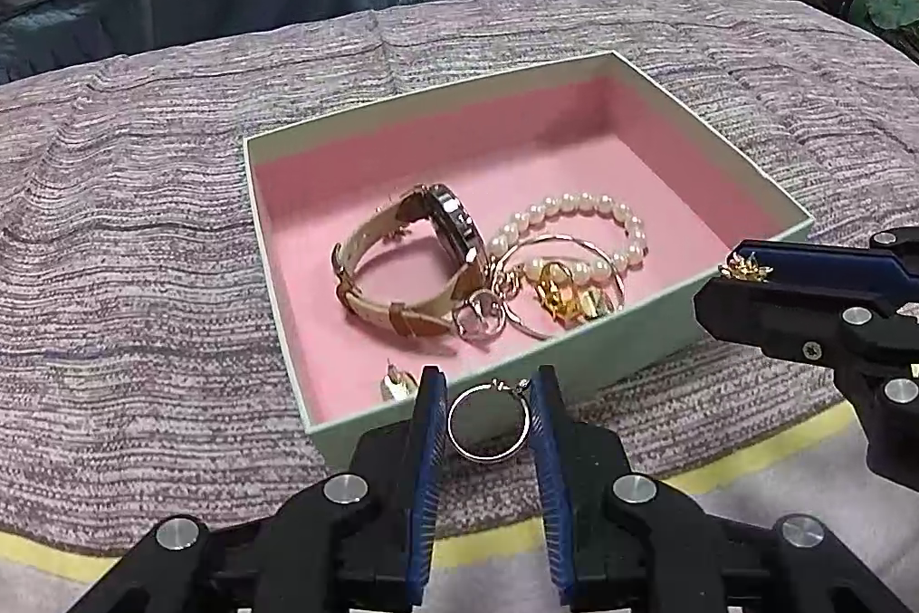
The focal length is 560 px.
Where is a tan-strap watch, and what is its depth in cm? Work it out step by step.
Pixel: (428, 204)
Edges: (352, 312), (478, 232)
Apparent size = sqrt((478 - 352)^2 + (312 - 232)^2) = 149 px
Actual size: about 5.7 cm
Depth = focal length * actual size / apparent size = 560 * 5.7 / 149 = 21.4 cm
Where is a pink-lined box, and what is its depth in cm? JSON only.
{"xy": [513, 138], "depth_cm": 28.9}
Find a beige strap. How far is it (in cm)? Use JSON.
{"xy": [428, 318], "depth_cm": 20.3}
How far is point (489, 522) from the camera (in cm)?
16.2
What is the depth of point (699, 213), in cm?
25.9
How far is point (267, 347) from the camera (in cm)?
20.6
